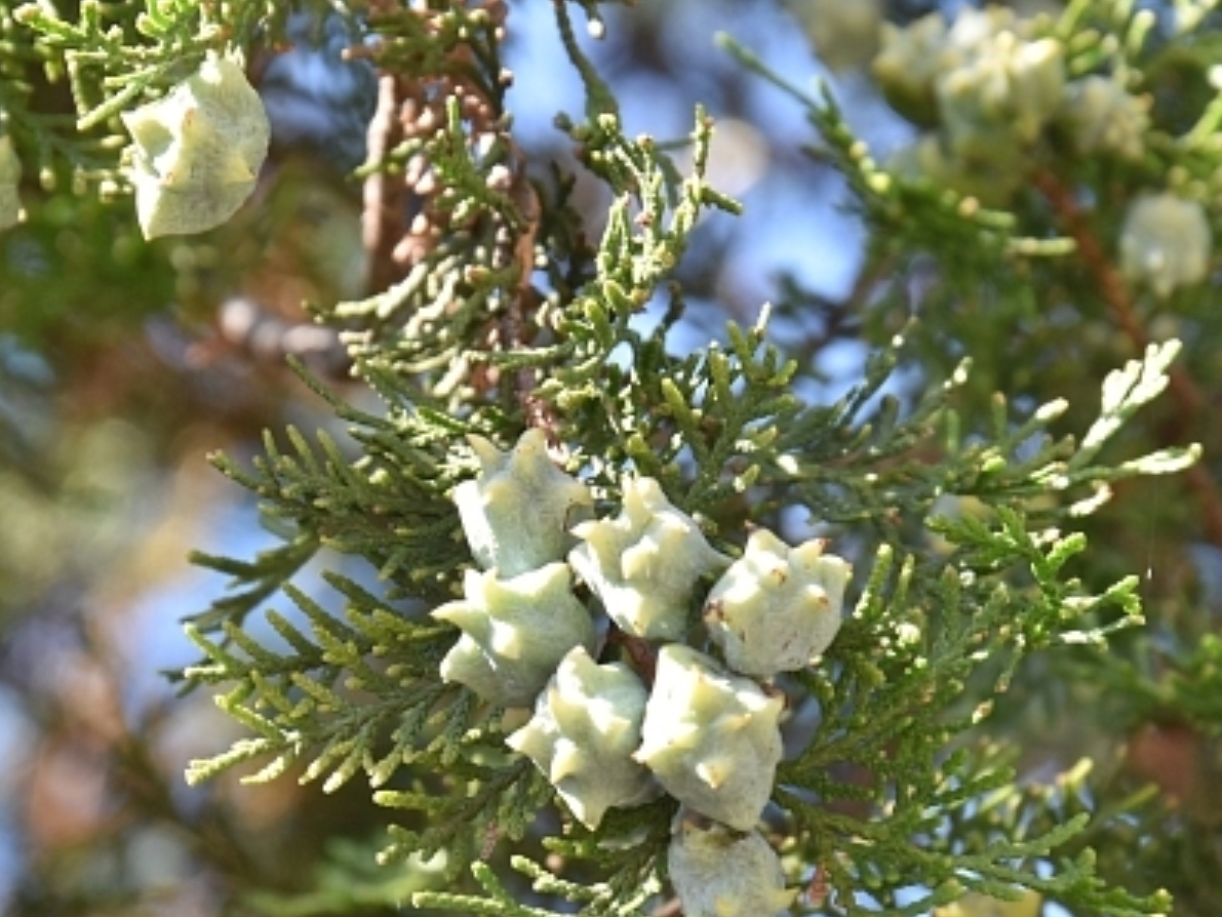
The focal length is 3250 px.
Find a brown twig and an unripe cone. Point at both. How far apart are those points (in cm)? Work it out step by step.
Brown twig: at (1177, 380), depth ≈ 39.3 cm
Unripe cone: at (198, 149), depth ≈ 30.0 cm
Gap in the image plane ≈ 10.6 cm
Depth gap = 39.3 - 30.0 = 9.3 cm
Distance = √(gap in the image plane² + depth gap²) = √(10.6² + 9.3²) = 14.1 cm
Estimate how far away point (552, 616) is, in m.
0.291
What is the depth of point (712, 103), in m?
0.532
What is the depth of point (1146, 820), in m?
0.366
